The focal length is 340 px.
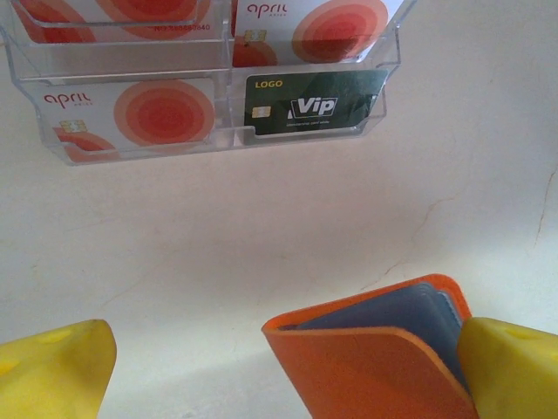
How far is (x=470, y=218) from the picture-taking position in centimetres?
26.6

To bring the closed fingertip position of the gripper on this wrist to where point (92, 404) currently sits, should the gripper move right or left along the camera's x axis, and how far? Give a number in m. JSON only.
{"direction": "left", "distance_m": 0.049}

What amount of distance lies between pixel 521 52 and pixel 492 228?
0.149 meters

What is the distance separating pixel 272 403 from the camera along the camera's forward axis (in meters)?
0.228

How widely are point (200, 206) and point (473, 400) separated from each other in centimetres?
17.5

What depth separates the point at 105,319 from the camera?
207 millimetres

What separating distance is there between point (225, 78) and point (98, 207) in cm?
11.0

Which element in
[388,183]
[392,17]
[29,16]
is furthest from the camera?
[388,183]

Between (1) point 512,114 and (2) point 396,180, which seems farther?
(1) point 512,114

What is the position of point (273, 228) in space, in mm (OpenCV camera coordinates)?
(-4, 13, 231)

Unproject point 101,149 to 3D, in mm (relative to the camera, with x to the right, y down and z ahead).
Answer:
(-104, -35, 199)

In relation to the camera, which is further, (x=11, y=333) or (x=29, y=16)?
(x=11, y=333)

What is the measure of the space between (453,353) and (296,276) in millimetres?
139

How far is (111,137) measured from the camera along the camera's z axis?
7.59 inches

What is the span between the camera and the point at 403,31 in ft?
0.845

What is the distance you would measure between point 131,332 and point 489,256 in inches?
10.53

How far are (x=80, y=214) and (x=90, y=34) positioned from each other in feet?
0.332

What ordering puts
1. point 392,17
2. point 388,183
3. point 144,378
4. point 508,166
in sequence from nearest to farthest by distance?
point 392,17 → point 144,378 → point 388,183 → point 508,166

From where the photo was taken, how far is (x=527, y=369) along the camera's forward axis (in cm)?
6.8

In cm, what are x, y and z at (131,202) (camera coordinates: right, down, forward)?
(-9.2, -0.4, 21.2)

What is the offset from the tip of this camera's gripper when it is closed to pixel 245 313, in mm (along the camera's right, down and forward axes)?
(-24, 34, 132)

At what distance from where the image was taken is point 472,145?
26.9cm

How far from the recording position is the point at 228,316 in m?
0.223

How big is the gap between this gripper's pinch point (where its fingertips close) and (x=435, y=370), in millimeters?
43

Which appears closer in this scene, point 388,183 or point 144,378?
point 144,378

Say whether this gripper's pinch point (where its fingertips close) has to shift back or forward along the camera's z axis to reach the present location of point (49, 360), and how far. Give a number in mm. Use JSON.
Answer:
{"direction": "back", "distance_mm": 23}

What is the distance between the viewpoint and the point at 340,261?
241 millimetres
